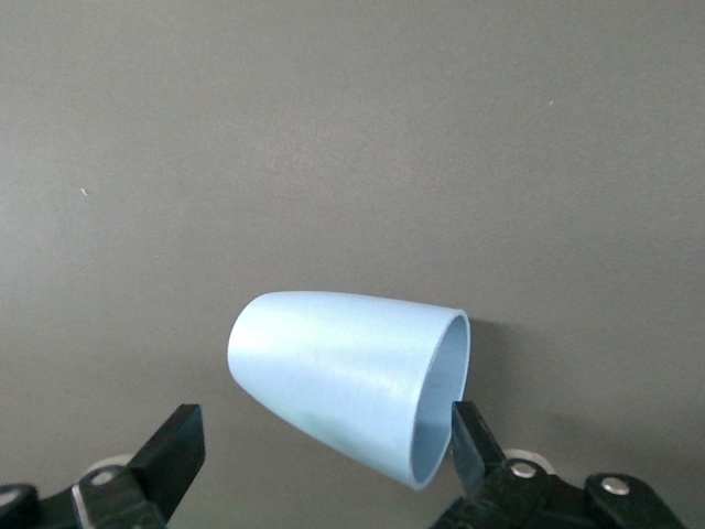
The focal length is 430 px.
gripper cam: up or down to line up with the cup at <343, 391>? up
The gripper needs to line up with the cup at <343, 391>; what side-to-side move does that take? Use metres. 0.005 to the right
